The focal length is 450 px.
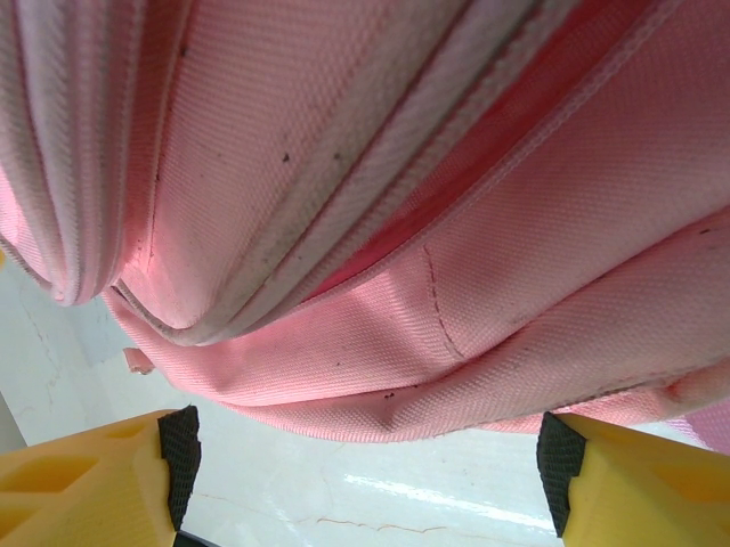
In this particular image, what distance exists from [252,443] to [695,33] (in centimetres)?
29.9

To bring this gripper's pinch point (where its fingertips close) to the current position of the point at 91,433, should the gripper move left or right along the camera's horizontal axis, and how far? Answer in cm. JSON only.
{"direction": "left", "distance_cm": 5.0}

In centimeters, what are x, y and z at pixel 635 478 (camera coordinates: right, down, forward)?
(4.0, 3.0, 6.5)

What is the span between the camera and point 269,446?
284mm

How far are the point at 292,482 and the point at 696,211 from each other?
0.279m

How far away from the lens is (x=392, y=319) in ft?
0.324

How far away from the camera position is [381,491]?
242 millimetres

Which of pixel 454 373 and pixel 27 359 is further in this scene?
pixel 27 359

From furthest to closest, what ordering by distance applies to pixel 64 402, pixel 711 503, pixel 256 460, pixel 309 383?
1. pixel 64 402
2. pixel 256 460
3. pixel 309 383
4. pixel 711 503

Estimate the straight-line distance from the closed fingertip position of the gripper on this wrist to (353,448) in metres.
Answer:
0.161

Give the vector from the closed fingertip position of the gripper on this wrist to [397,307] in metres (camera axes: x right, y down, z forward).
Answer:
(0.006, -0.026, 0.003)

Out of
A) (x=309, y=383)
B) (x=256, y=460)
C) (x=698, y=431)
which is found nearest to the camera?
(x=309, y=383)

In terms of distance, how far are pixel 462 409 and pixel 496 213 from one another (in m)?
0.040

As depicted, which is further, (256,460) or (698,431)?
(256,460)

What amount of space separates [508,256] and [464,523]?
188 mm

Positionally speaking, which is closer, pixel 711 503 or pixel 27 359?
pixel 711 503

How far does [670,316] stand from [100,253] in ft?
0.365

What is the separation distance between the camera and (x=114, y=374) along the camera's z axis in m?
0.370

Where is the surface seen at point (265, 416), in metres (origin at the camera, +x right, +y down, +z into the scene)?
(-0.029, 0.042, 0.132)

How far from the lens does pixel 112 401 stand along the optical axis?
389mm

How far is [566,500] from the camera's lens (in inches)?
3.27

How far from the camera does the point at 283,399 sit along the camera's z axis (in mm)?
124

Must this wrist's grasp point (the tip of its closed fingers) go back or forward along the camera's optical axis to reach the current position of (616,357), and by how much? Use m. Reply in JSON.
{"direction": "back", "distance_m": 0.023}

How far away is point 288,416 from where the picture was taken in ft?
0.406

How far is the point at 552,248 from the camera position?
0.241 feet

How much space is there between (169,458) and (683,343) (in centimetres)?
8.8

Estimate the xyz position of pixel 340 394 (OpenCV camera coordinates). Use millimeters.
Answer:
(-6, 30, 112)
